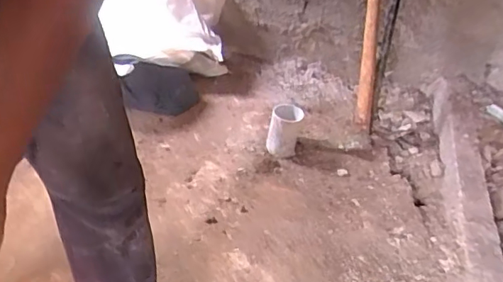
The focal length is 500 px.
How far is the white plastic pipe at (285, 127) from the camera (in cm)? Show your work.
Endpoints: (290, 103), (278, 158)
Real size ≈ 16.8 cm
Size in pixels = √((290 − 278)² + (158 − 103)²) = 56 px
Distance from the camera = focal length × real size / size in pixels = 500 × 16.8 / 56 = 150.0 cm
